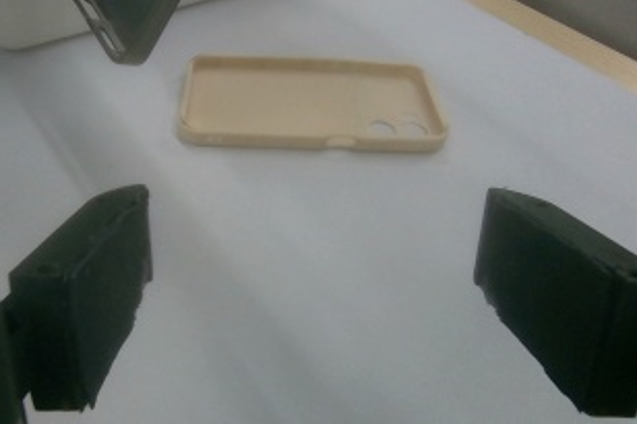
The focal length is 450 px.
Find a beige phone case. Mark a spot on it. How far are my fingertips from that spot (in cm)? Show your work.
Where the fingertips would meet: pixel (307, 214), depth ≈ 11.2 cm
Beige phone case: pixel (259, 102), depth ≈ 29.7 cm
Ahead = object depth - fingertip depth = 29.7 - 11.2 = 18.5 cm
Right of the fingertips ≈ -1.7 cm
Down from the fingertips ≈ -6.1 cm
Total distance = sqrt(ahead^2 + right^2 + down^2) = sqrt(18.5^2 + (-1.7)^2 + (-6.1)^2) = 19.6 cm
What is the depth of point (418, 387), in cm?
18.6
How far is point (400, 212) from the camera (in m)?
0.247
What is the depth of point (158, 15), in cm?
16.7
